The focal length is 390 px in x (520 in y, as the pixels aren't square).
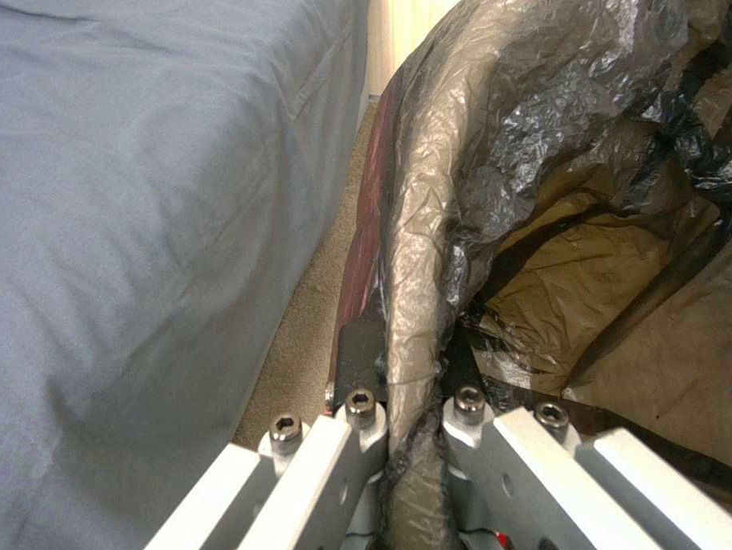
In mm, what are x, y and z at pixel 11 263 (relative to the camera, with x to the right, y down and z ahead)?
(-225, -6, 244)

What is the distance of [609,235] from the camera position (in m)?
0.21

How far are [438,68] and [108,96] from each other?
33.2cm

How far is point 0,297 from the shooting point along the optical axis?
0.757 feet

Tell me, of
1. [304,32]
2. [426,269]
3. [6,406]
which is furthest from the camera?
[304,32]

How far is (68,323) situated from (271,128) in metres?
0.21

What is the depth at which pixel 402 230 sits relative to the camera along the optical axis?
0.374 ft

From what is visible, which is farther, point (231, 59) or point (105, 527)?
point (231, 59)

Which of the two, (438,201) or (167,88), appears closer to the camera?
(438,201)

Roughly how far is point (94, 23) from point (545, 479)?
52.3 cm

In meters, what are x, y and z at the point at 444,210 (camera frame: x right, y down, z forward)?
(0.023, -0.014, 0.114)

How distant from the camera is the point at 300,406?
480 millimetres

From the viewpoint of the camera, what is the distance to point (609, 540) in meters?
0.06

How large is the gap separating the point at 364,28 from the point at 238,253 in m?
0.39

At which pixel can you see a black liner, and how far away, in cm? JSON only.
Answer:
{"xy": [477, 197], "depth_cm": 12.6}

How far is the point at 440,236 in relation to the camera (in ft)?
0.37

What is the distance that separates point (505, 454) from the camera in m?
0.08

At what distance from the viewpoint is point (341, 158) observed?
0.55m
